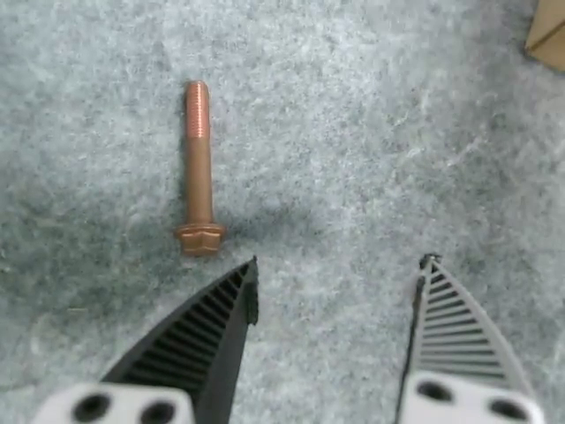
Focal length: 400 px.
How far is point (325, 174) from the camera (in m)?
0.18
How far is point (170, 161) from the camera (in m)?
0.17
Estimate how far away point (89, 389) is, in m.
0.07
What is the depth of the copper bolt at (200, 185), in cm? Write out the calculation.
Real size ≈ 7.6 cm
Edge pixels: (200, 81), (200, 255)
Size in the image = 255 − 81 = 174 px
Distance = focal length × real size / size in the image = 400 × 7.6 / 174 = 17.5 cm
